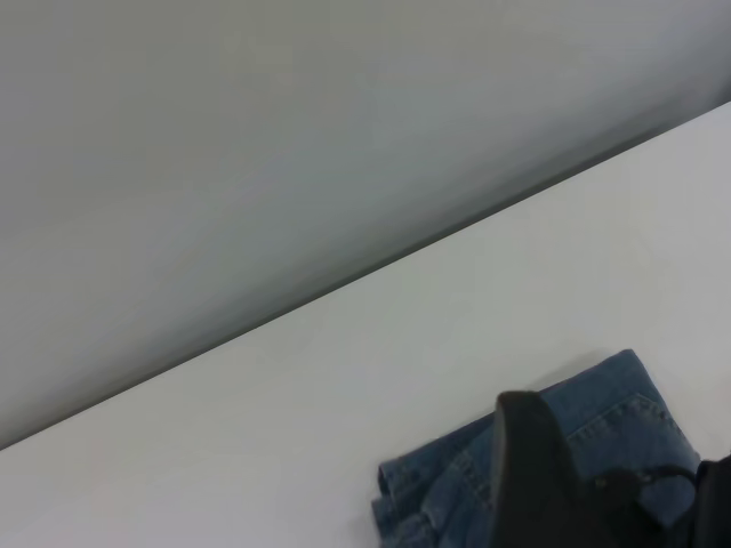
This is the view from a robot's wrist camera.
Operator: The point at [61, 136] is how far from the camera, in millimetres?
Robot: Roughly 368 millimetres
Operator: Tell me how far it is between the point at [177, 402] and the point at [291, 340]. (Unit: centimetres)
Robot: Roughly 9.3 centimetres
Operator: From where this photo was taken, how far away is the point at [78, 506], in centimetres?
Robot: Roughly 47.0 centimetres
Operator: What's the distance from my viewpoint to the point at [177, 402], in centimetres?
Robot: Roughly 51.0 centimetres
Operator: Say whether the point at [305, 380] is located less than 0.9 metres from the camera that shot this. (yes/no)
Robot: Yes
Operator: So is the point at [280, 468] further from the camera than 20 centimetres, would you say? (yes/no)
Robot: Yes
